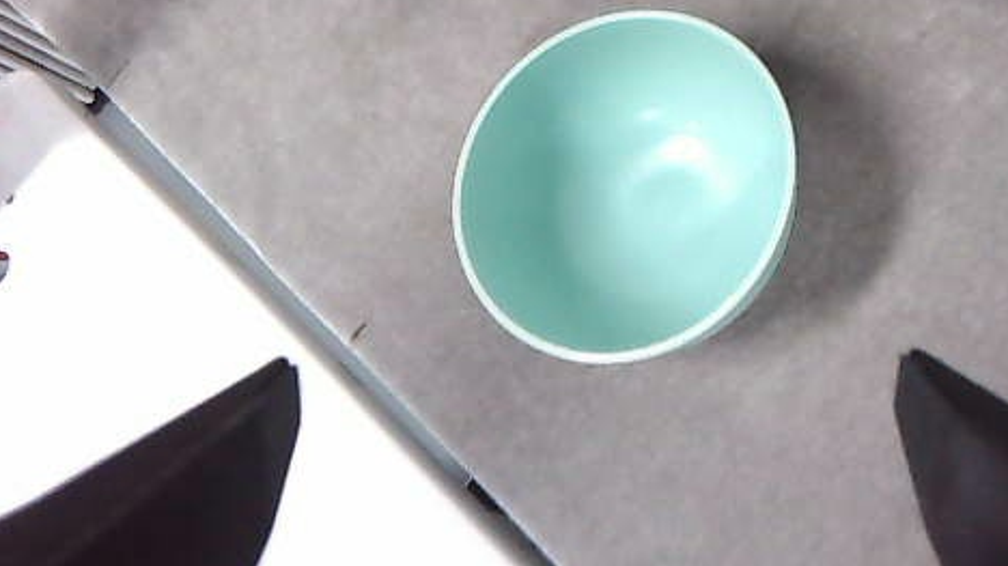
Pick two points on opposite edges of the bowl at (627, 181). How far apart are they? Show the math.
Actual size ≈ 12.3 cm
Edge pixels: (623, 13), (623, 360)
Size in pixels = 360 - 13 = 347 px
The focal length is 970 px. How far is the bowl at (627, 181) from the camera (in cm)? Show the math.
Depth = focal length * actual size / size in pixels = 970 * 12.3 / 347 = 34.4 cm
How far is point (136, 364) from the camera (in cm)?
43.6
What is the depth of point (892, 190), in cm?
33.5
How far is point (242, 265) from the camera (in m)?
0.436
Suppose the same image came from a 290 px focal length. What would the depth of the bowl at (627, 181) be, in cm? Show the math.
Depth = focal length * actual size / size in pixels = 290 * 12.3 / 347 = 10.3 cm
